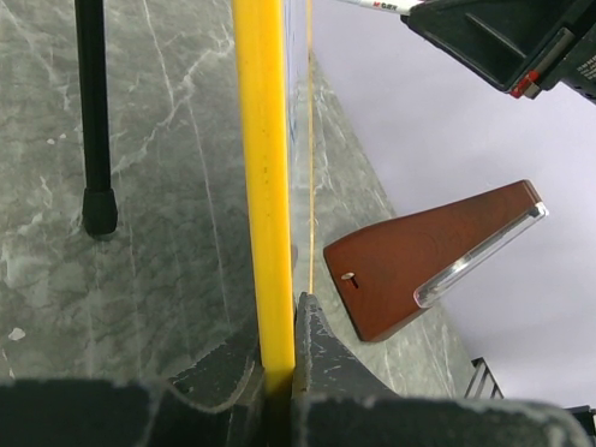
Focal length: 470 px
1. Estimate how far from the lens the point at 111,401 is.
approximately 3.3cm
2. Depth to the point at 132,255, please.
approximately 29.0cm
3. does the point at 419,382 sit closer to the lens than the point at 445,347 does
(Y/N)
Y
4. Give me the depth of the point at 3,236.
approximately 23.3cm
5. Find the distance between the point at 132,255 and the point at 111,401.
approximately 27.1cm
